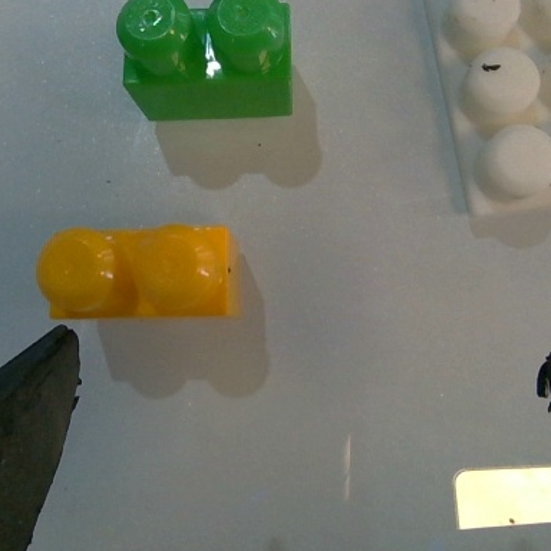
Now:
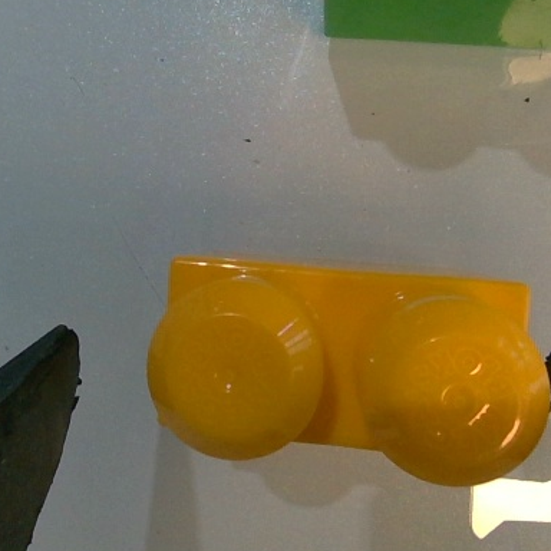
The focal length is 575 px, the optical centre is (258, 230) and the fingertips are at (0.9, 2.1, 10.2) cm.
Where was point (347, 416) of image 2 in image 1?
[142, 300]
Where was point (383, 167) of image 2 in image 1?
[191, 189]
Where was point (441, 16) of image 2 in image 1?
[198, 104]
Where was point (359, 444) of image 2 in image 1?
[150, 314]
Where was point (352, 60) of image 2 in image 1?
[167, 132]
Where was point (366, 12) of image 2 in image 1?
[157, 107]
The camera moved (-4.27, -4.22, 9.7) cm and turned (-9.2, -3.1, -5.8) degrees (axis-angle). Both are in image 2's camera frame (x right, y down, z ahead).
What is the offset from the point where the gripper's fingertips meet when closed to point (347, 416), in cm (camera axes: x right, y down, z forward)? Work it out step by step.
In image 1: (142, 300)
Lens distortion: small
With the camera's turn undone = (142, 300) rotated by (9.2, 3.1, 5.8) degrees = (173, 197)
Parallax in y = 197 - 416 = -219 px
Pixels from centre = 197 - 230 = -33 px
Depth = (focal length * move down - pixels from centre * move ahead) / parallax = (575 * (-4.22) - (-33) * 9.7) / (-219) = (-2426.5 - (-320.1)) / (-219) = -2106.4 / (-219) = 9.6 cm
Right of the camera = (x - centre x) * depth / focal length = (347 - 258) * 9.6 / 575 = 1.5 cm
Down from the camera = (y - centre y) * depth / focal length = (416 - 230) * 9.6 / 575 = 3.1 cm
From the fingertips = (right, down, depth) - fingertips = (1.5, 3.1, 9.6) - (0.9, 2.1, 10.2) = (0.6, 1.0, -0.6) cm
If I closed now, would that point be between the fingertips? yes
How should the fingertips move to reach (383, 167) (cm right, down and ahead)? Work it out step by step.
In image 1: (191, 189)
Lens distortion: small
With the camera's turn undone = (191, 189) rotated by (9.2, 3.1, 5.8) degrees = (230, 90)
Parallax in x = 230 - 383 = -153 px
Pixels from centre = 230 - 258 = -28 px
Depth = (focal length * move right - pixels from centre * move ahead) / parallax = (575 * (-4.27) - (-28) * 9.7) / (-153) = (-2455.25 - (-271.6)) / (-153) = -2183.65 / (-153) = 14.3 cm
Right of the camera = (x - centre x) * depth / focal length = (383 - 258) * 14.3 / 575 = 3.1 cm
Down from the camera = (y - centre y) * depth / focal length = (167 - 230) * 14.3 / 575 = -1.6 cm
From the fingertips = (right, down, depth) - fingertips = (3.1, -1.6, 14.3) - (0.9, 2.1, 10.2) = (2.2, -3.7, 4.1) cm
If I closed now, would that point be between the fingertips? no
